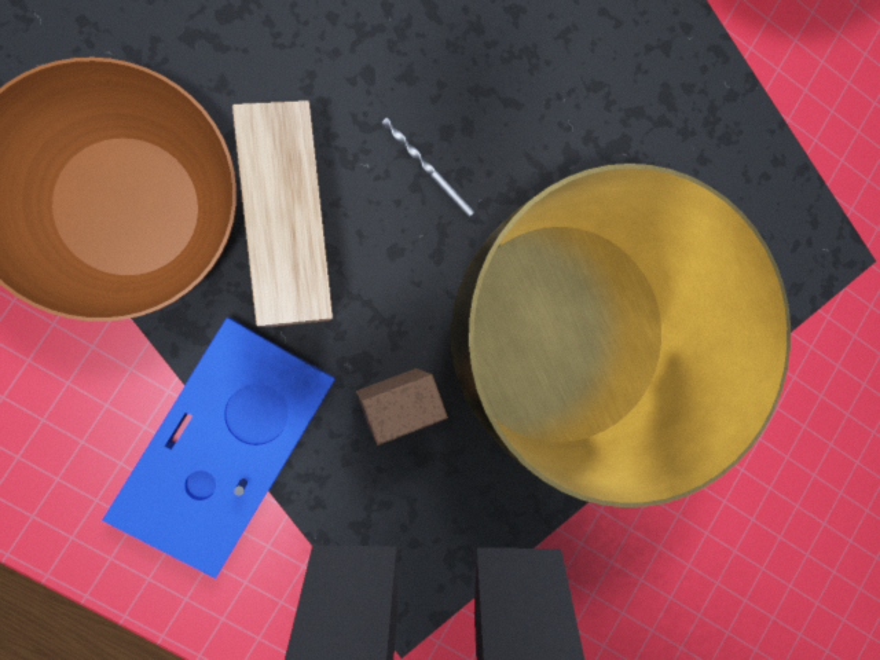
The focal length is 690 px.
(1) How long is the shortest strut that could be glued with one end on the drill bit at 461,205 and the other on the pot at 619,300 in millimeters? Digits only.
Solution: 21
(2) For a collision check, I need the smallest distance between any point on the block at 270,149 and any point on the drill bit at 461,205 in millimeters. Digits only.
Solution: 43
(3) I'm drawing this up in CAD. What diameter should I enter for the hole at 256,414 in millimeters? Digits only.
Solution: 32
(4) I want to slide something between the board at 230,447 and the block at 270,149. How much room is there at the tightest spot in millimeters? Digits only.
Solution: 7
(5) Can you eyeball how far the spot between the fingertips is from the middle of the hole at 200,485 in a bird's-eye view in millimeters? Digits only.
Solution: 89
